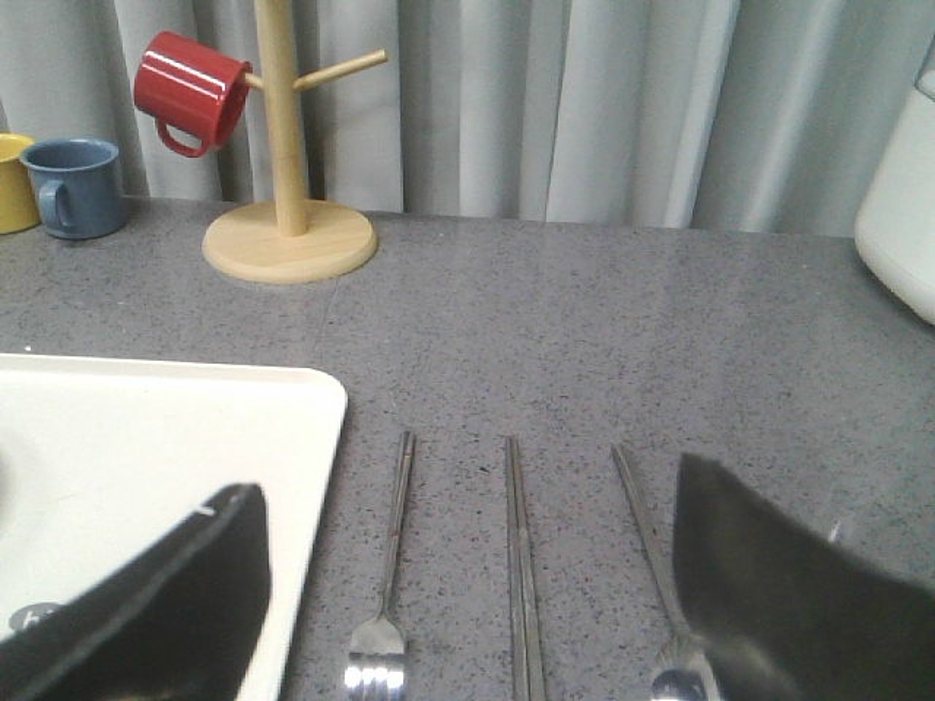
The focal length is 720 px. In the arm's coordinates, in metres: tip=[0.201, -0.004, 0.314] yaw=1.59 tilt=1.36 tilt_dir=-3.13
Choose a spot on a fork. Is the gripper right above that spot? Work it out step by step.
Fork: pixel (374, 672)
Going straight down, the gripper lands: below the picture
Gap right in the picture ≈ -0.043 m
Gap up in the picture ≈ 0.107 m
Picture right, in the arm's axes = (cos(yaw), sin(yaw)) = (cos(1.59), sin(1.59)) = (-0.019, 1.000)
Picture up, in the arm's axes = (-sin(yaw), cos(yaw)) = (-1.000, -0.019)
Move = gap right * picture right + gap up * picture up = -0.043 * (-0.019, 1.000) + 0.107 * (-1.000, -0.019) = (-0.106, -0.045) m
Target = tip + move = (0.201, -0.004) + (-0.106, -0.045) = (0.095, -0.049) m
Length of the move = sqrt((-0.106)^2 + (-0.045)^2) = 0.115 m
Lined up (within 0.02 m)? 0.115 >= 0.02, so no
